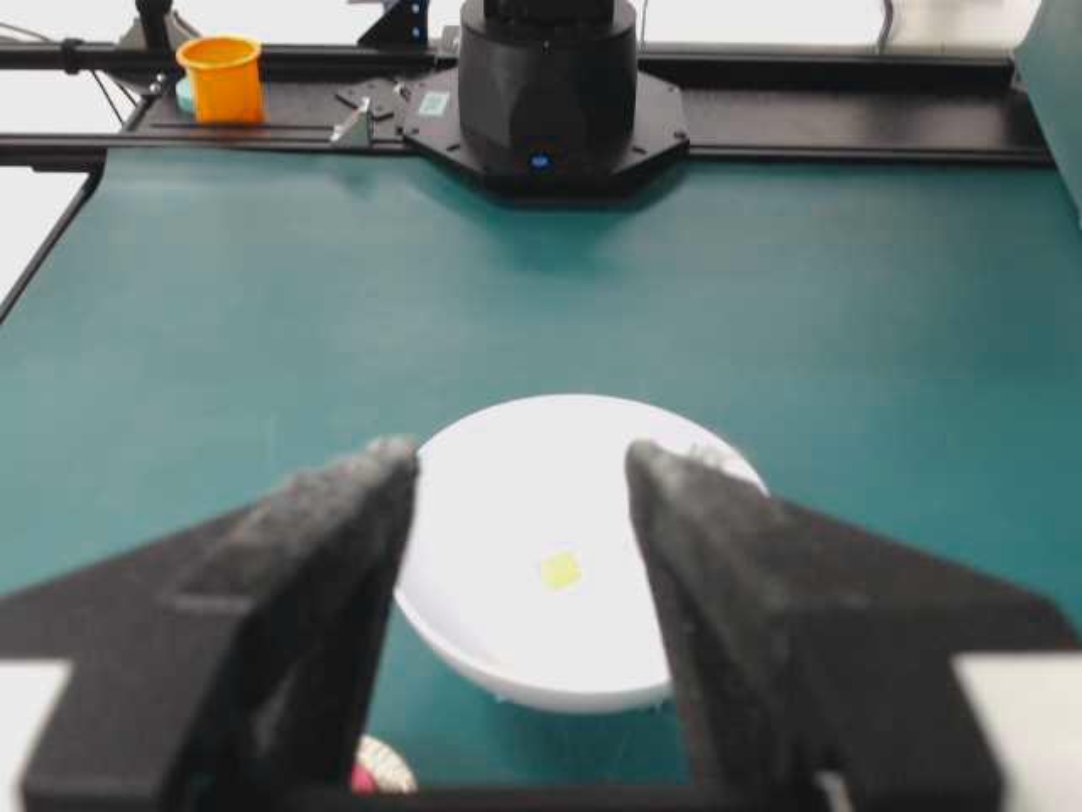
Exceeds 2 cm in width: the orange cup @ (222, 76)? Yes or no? Yes
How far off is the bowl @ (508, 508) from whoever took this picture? 48 cm
